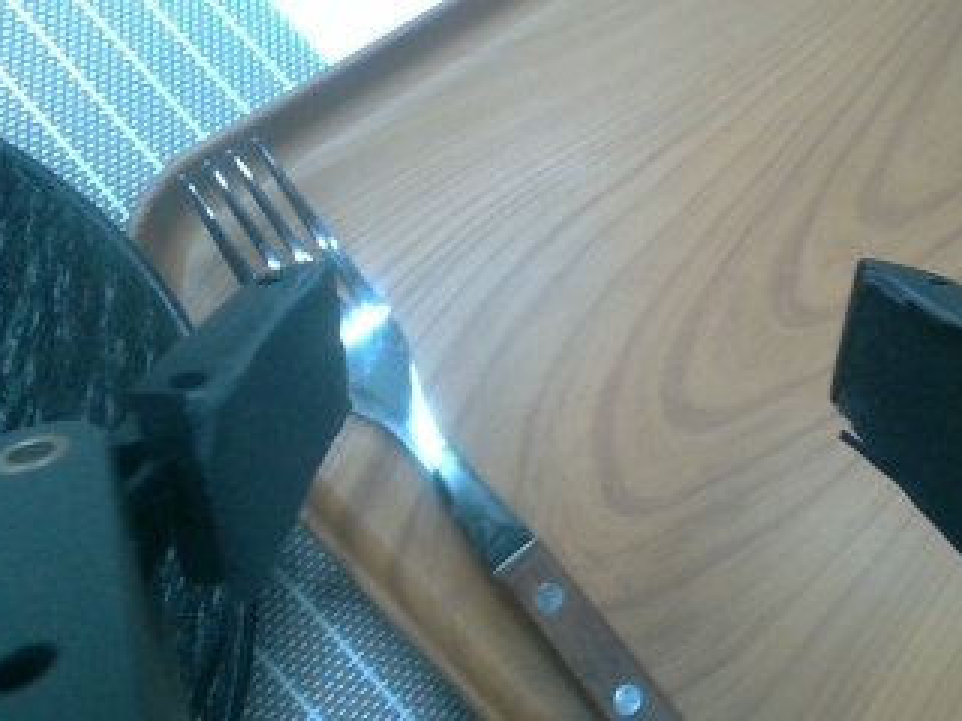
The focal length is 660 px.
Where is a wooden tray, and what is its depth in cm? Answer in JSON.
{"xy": [608, 178], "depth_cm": 17.8}
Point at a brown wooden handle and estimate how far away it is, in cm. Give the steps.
Location: (626, 680)
Opposite edges: (564, 660), (609, 625)
Span in pixels = sqrt((609 - 564)^2 + (660 - 625)^2) = 57 px
Actual span ≈ 1.2 cm
Distance = focal length * actual span / span in pixels = 660 * 1.2 / 57 = 13.9 cm
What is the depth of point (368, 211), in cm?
15.9
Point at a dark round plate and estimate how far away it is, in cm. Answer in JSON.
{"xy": [46, 316], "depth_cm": 12.4}
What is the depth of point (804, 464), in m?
0.170
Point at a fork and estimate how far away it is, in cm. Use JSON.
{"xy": [383, 380], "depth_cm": 14.8}
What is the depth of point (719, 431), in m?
0.167
